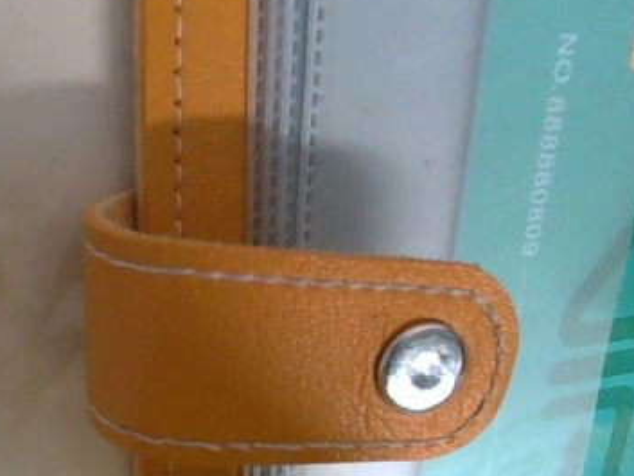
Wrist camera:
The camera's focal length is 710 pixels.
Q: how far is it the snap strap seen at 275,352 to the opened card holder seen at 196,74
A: 2.9 centimetres
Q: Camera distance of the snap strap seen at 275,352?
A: 6.8 centimetres
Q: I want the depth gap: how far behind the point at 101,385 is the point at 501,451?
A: 3.8 centimetres
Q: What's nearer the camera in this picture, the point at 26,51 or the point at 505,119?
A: the point at 26,51
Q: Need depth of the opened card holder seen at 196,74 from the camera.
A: 7.2 centimetres
